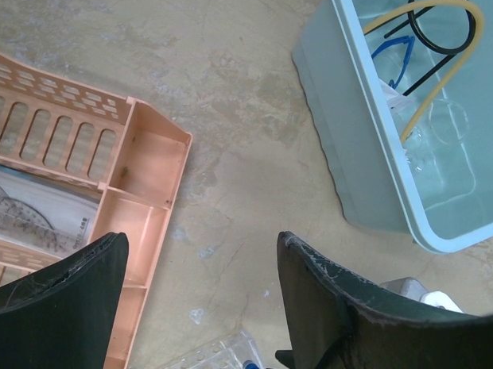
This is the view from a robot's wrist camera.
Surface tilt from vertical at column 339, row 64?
11°.

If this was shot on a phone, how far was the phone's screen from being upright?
71°.

